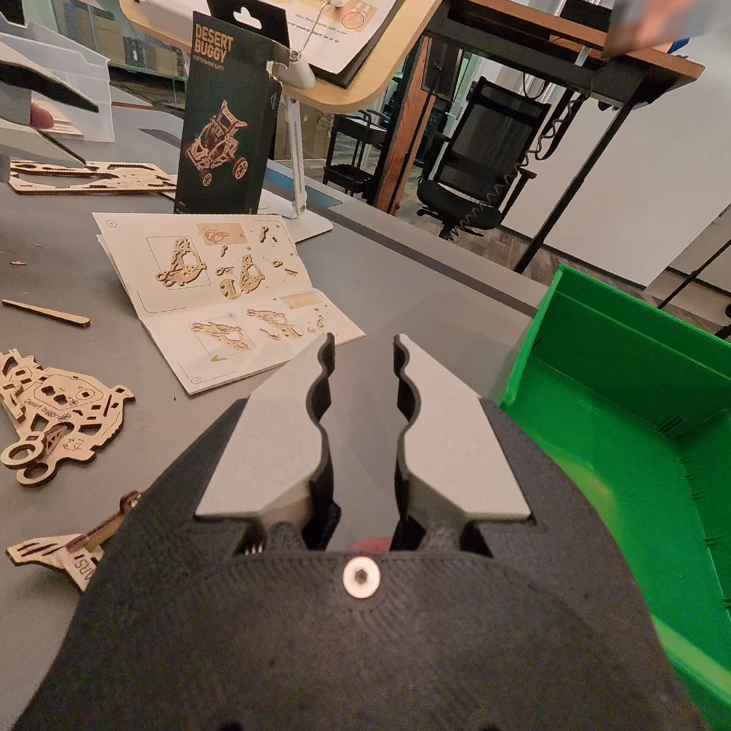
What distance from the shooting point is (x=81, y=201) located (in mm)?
334

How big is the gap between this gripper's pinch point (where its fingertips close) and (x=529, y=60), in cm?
180.8

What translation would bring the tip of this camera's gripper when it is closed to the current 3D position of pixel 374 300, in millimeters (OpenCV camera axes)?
(11, -63, 212)

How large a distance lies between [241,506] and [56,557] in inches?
4.62

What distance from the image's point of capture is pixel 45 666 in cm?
10.6

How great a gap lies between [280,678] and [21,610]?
14.8 cm

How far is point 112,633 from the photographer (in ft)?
0.152

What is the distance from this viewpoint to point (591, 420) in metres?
0.306

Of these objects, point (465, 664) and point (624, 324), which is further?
point (624, 324)

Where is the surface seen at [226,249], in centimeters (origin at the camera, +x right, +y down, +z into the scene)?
(-13.0, -10.9, 28.8)

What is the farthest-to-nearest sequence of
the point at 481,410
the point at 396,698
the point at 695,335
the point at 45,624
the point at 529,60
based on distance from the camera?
the point at 529,60
the point at 695,335
the point at 45,624
the point at 481,410
the point at 396,698

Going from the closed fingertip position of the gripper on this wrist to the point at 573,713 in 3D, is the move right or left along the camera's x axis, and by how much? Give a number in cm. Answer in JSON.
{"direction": "right", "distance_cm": 2.5}

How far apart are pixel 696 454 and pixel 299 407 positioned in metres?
0.391

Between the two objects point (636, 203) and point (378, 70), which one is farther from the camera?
point (636, 203)

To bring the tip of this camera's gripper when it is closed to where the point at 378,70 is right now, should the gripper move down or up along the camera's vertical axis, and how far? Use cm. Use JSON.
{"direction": "up", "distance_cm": 27.3}

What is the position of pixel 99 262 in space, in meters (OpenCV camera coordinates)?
(-0.233, -0.090, 0.269)

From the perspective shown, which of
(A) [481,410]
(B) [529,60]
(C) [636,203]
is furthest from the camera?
(C) [636,203]

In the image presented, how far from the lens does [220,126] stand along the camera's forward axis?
0.997 ft

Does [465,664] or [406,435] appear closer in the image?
[465,664]

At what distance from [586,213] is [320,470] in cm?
469.7

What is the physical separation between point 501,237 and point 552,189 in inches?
27.73

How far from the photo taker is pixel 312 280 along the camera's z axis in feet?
1.160

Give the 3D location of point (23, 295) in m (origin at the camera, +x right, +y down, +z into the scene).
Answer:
(-0.245, -0.050, 0.219)

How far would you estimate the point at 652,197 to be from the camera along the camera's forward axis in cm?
325.8

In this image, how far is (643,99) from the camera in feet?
4.119

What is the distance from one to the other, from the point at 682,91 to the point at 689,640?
15.316 feet

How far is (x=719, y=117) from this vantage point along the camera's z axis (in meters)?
2.817
